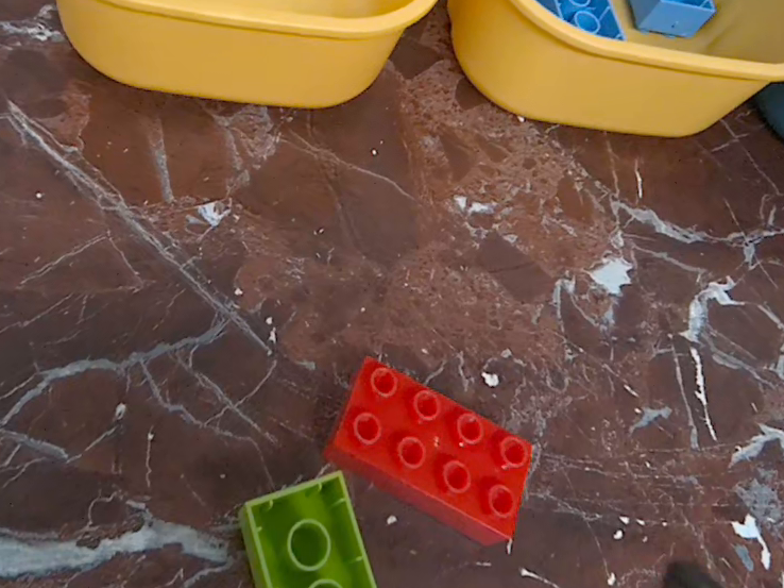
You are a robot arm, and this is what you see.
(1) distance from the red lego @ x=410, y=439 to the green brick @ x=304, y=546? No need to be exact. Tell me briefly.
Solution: Approximately 2 in.
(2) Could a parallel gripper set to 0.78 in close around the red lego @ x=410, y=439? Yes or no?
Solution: no
